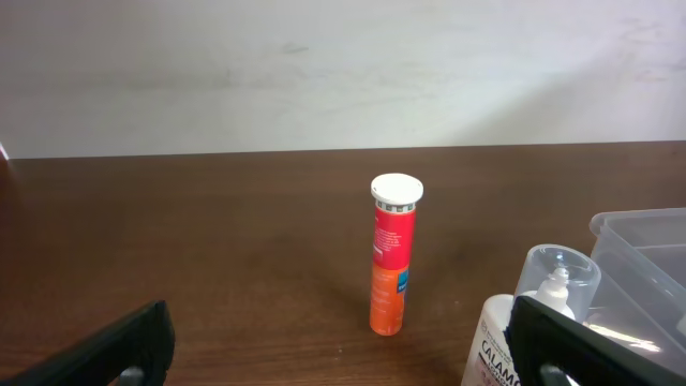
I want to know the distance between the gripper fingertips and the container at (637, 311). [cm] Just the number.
25.5
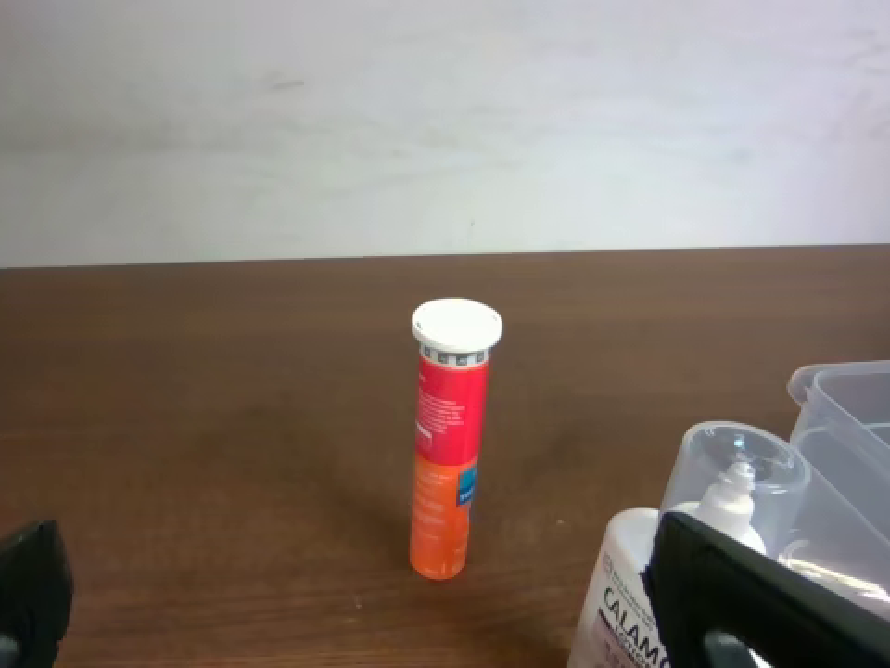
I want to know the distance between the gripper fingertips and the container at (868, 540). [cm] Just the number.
25.8
